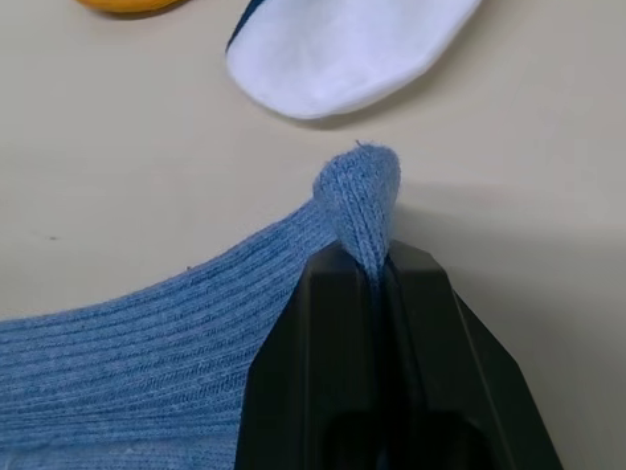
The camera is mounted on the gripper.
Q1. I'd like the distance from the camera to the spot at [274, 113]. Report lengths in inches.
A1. approximately 6.1 inches

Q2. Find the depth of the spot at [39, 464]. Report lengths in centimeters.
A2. approximately 11.0 centimeters

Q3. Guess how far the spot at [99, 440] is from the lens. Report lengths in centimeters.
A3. approximately 11.1 centimeters

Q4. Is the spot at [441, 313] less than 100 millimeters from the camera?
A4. yes

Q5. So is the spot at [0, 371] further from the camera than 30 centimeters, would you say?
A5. no

